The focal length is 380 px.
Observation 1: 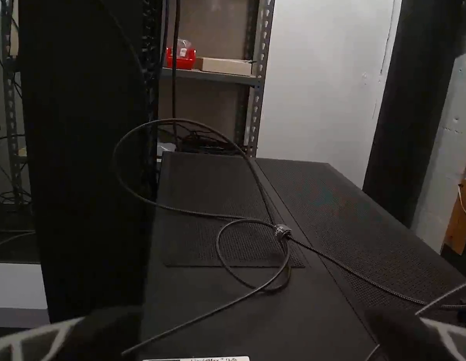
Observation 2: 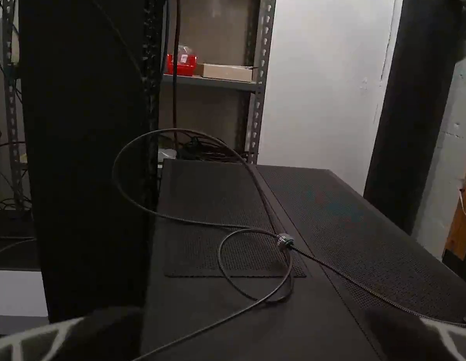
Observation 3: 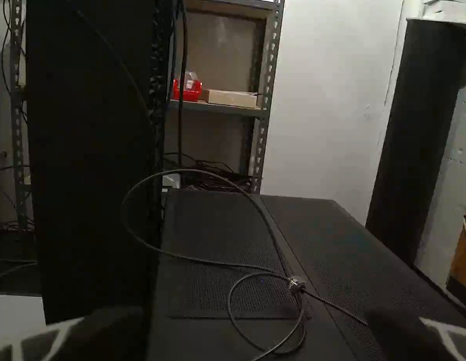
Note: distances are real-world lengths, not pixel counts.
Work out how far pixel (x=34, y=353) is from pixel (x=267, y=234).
48 centimetres
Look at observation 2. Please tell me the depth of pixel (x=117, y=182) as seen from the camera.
47 centimetres
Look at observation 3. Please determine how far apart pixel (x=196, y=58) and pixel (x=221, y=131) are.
34 centimetres
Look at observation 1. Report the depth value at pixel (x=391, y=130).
166 centimetres
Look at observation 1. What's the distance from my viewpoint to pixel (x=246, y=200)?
52 centimetres
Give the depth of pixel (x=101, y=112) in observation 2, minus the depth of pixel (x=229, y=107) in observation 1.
-130 centimetres
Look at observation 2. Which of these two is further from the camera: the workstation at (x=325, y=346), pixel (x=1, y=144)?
Pixel (x=1, y=144)
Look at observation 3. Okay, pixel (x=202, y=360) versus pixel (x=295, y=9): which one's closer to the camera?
Pixel (x=202, y=360)
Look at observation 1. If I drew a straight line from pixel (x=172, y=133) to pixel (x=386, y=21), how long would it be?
111 centimetres
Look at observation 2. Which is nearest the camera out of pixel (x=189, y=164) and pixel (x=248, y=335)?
Pixel (x=248, y=335)
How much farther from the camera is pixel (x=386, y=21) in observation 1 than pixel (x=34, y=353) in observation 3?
163 centimetres
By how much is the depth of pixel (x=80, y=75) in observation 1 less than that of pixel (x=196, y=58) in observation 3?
123 centimetres
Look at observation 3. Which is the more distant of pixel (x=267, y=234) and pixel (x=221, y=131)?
Pixel (x=221, y=131)
